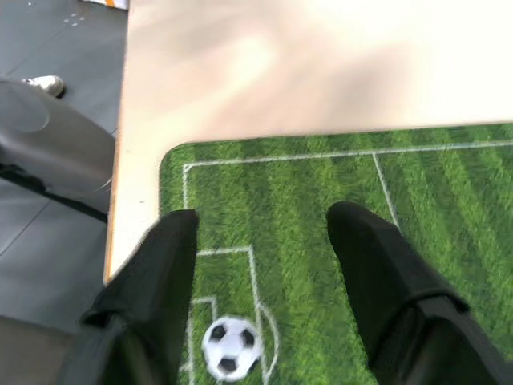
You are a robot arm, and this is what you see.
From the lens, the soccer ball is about 14.2 cm away.
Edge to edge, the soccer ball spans 2.7 cm.
